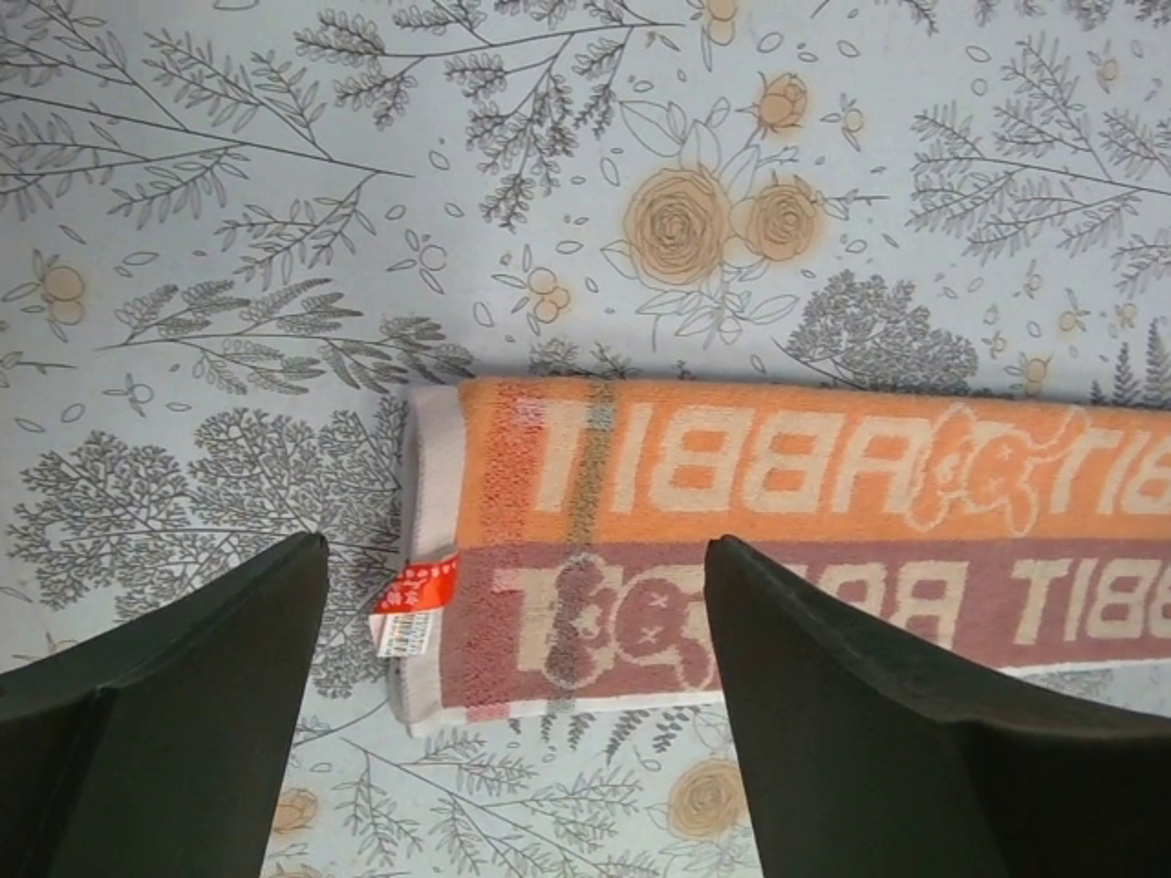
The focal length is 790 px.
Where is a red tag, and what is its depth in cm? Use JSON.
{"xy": [419, 593], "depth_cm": 25.8}
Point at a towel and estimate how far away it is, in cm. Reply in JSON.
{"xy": [1060, 535], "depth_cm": 34.5}
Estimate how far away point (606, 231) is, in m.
0.262
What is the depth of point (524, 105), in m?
0.245
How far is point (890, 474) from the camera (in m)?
0.309
